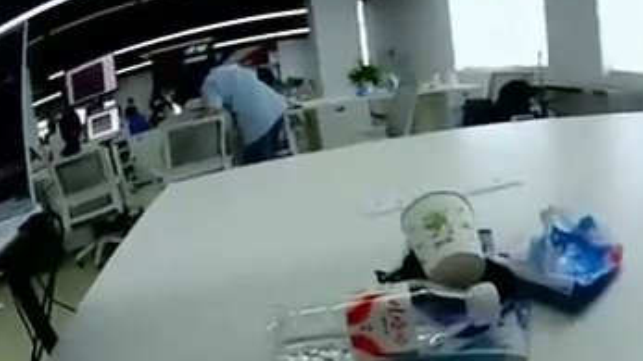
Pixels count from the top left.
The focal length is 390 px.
the spot where the paper cup at (438,223) is: what camera-relative move (left/right, up/down, forward/back) gets the bottle at (330,343) there? Measure in millimetres. Use signs: + is right and up and forward.
(+94, +100, +42)
Does the bottle have a width above 20 mm?
yes
